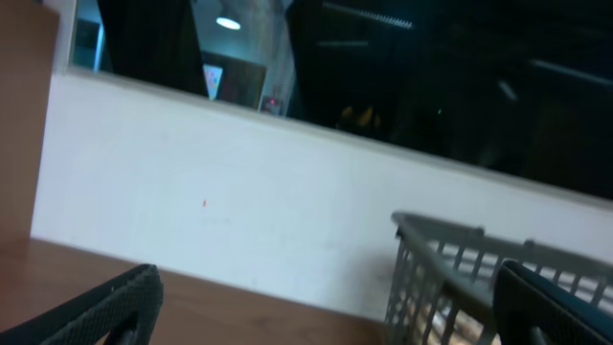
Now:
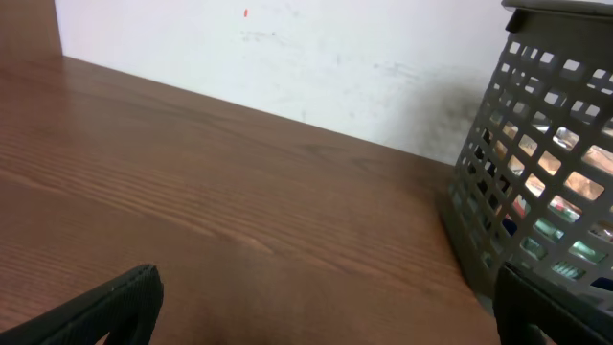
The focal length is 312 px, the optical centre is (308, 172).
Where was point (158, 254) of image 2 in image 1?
out of view
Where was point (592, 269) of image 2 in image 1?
out of view
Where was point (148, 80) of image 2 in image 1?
[111, 258]
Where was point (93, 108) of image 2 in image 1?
[53, 300]
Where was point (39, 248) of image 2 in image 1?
out of view
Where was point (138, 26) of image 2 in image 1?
[110, 212]
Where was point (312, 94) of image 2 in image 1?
[261, 266]
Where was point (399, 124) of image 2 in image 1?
[339, 288]
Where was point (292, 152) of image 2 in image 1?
[241, 330]
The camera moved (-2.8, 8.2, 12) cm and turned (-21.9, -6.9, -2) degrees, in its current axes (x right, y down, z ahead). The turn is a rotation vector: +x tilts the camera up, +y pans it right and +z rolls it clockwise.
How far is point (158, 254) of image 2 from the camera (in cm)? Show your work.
In image 1: out of view, so can't triangulate
Estimated depth ≈ 28.5 cm
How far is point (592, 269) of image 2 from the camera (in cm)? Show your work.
In image 1: out of view, so can't triangulate
Estimated depth ≈ 24.4 cm
